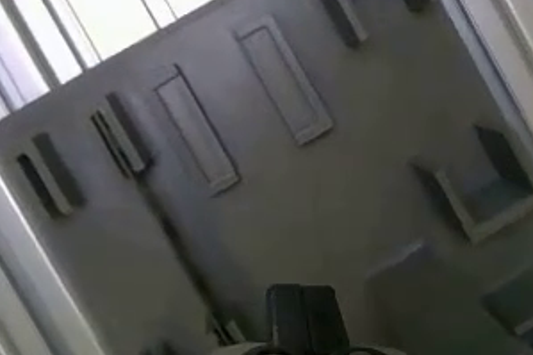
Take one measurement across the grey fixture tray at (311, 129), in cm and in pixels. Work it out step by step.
Actual size ≈ 19.9 cm
Edges: (108, 340), (503, 124)
Size in pixels = sqrt((503 - 108)^2 + (340 - 124)^2) = 450 px
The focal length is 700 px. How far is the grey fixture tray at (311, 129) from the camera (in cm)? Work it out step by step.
Distance from the camera = focal length * actual size / size in pixels = 700 * 19.9 / 450 = 31.0 cm
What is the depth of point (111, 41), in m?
0.323
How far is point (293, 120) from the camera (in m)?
0.310
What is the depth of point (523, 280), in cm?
31.5
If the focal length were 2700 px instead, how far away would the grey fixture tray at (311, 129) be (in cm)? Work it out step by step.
Distance from the camera = focal length * actual size / size in pixels = 2700 * 19.9 / 450 = 119.4 cm
